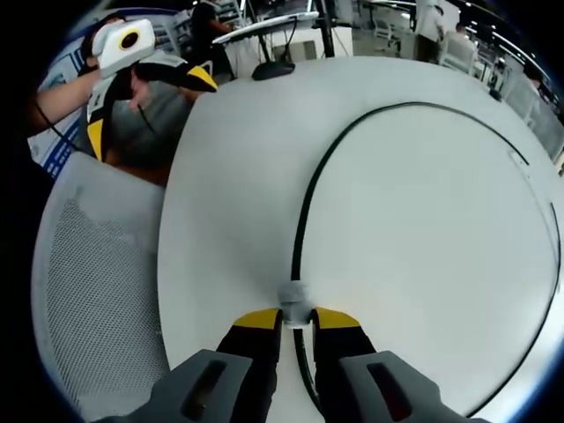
Say how far the spot at pixel <336, 267> is from the spot at pixel <346, 184>. Answer in centimeters.

around 7.7 cm

Say how far the spot at pixel <209, 318> is from the spot at pixel <237, 372>. Answer in centimeters.

around 10.5 cm

Say how far the spot at pixel <361, 215> is from the spot at pixel <263, 128>. Answer in centimeters.

around 17.4 cm

camera to the spot at pixel <237, 372> distance pls
Answer in centimeters.

around 4.5 cm

Quick one: depth of the spot at pixel <263, 128>? Answer in centimeters.

around 23.1 cm

The spot at pixel <336, 267> is how far from the camera? Answer in centimeters.

around 13.4 cm

Which is the far one, the spot at pixel <434, 115> or the spot at pixel <346, 184>?

the spot at pixel <434, 115>

